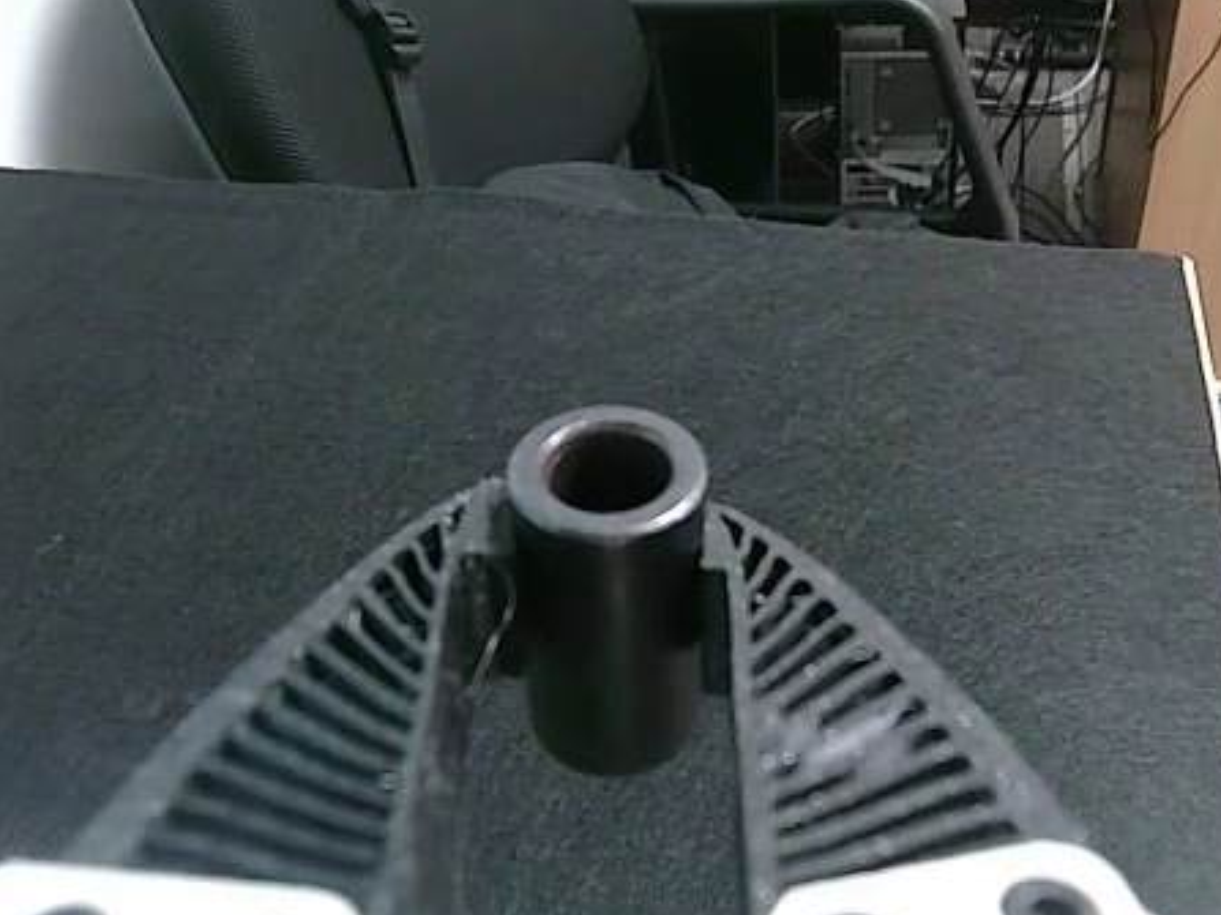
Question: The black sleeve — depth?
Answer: about 0.119 meters

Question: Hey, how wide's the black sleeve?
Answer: about 0.018 meters

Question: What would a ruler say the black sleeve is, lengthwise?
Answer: about 0.040 meters

